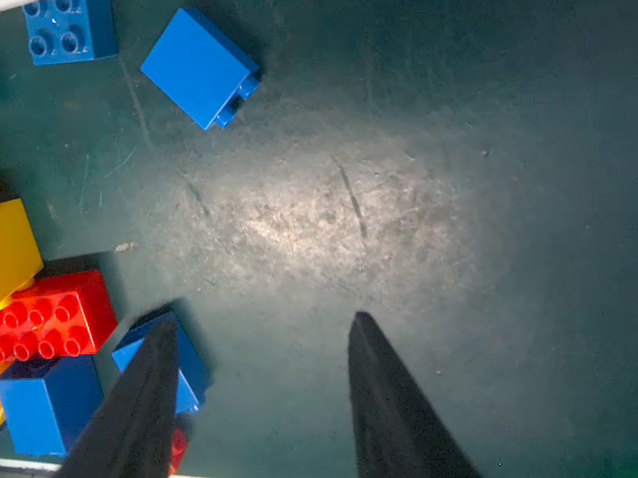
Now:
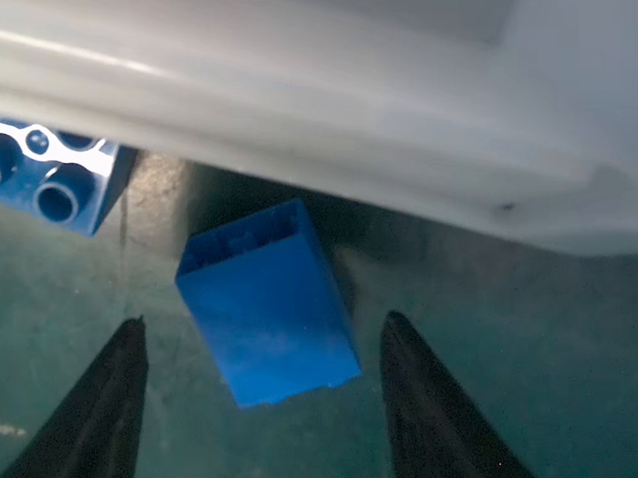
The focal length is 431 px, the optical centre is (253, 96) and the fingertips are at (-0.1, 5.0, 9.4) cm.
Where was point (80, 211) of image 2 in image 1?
[82, 45]
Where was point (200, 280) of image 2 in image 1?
[150, 62]
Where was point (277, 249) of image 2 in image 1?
[175, 23]
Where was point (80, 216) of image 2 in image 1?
[83, 48]
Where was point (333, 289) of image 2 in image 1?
[222, 38]
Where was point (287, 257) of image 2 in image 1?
[184, 26]
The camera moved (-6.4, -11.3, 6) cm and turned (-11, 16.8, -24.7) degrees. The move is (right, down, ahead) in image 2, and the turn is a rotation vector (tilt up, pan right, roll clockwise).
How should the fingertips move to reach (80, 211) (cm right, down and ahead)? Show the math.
In image 1: (82, 45)
Lens distortion: small
With the camera's turn undone = (82, 45) rotated by (11, -16.8, 24.7) degrees = (-33, -174)
Parallax in y = -174 - 211 = -385 px
Pixels from centre = -174 - 96 = -270 px
Depth = (focal length × move down - pixels from centre × move ahead) / parallax = (431 × (-11.3) - (-270) × 6) / (-385) = (-4870.3 - (-1620)) / (-385) = -3250.3 / (-385) = 8.4 cm
Right of the camera ≈ -3.4 cm
Down from the camera ≈ 2.1 cm
Offset = (right, down, depth) - fingertips = (-3.4, 2.1, 8.4) - (-0.1, 5.0, 9.4) = (-3.3, -2.9, -1.0) cm
Between the fingers? no
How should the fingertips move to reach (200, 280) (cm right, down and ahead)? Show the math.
In image 1: (150, 62)
Lens distortion: small
With the camera's turn undone = (150, 62) rotated by (11, -16.8, 24.7) degrees = (46, -109)
Parallax in y = -109 - 280 = -389 px
Pixels from centre = -109 - 96 = -205 px
Depth = (focal length × move down - pixels from centre × move ahead) / parallax = (431 × (-11.3) - (-205) × 6) / (-389) = (-4870.3 - (-1230)) / (-389) = -3640.3 / (-389) = 9.4 cm
Right of the camera ≈ -1.2 cm
Down from the camera ≈ 3.7 cm
Offset = (right, down, depth) - fingertips = (-1.2, 3.7, 9.4) - (-0.1, 5.0, 9.4) = (-1.1, -1.3, 0.0) cm
Between the fingers? maybe
